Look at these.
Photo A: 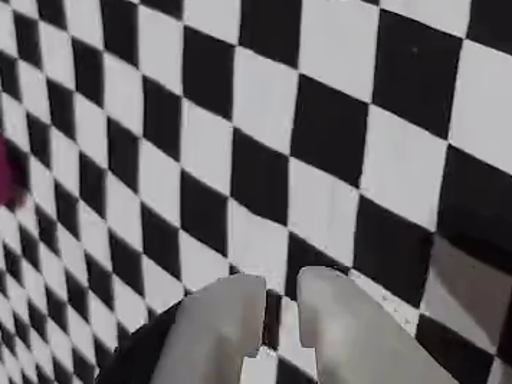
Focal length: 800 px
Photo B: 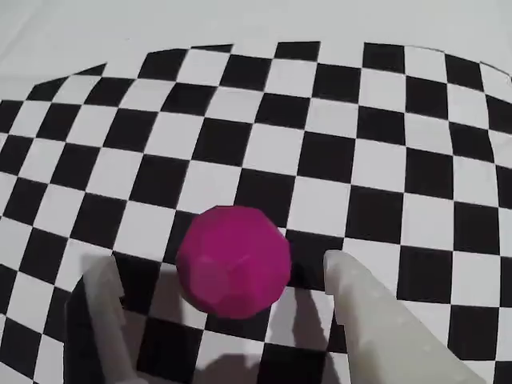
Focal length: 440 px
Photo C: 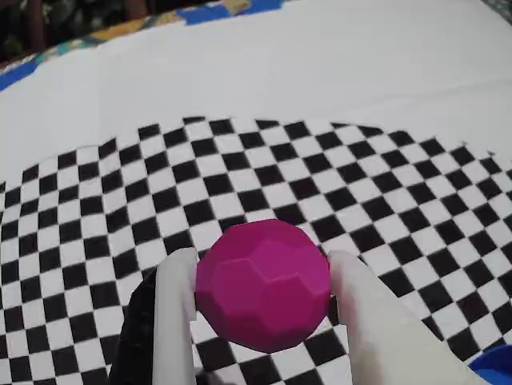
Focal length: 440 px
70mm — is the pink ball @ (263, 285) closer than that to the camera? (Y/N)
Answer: N
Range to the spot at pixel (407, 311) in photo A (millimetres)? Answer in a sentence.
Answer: It's roughly 164mm from the lens.
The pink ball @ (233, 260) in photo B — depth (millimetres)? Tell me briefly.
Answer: 113mm or so.
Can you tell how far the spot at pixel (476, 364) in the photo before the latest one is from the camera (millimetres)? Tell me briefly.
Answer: Roughly 124mm.
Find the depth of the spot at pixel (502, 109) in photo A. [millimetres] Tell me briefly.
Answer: Close to 131mm.
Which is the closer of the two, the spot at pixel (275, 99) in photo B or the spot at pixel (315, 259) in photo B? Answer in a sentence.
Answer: The spot at pixel (315, 259) in photo B is nearer.
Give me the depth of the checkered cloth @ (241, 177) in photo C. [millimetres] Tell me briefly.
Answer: 323mm from the camera.
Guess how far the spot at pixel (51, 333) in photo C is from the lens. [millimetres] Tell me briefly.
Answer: Roughly 233mm.
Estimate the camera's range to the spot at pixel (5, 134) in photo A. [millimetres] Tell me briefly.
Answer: 309mm from the camera.
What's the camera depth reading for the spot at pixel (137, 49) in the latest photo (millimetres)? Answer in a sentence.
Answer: I'd say 450mm.
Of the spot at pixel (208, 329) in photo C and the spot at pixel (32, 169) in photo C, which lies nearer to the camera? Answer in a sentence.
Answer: It's the spot at pixel (208, 329) in photo C.
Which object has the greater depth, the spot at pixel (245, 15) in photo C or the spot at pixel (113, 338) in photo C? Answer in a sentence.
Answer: It's the spot at pixel (245, 15) in photo C.
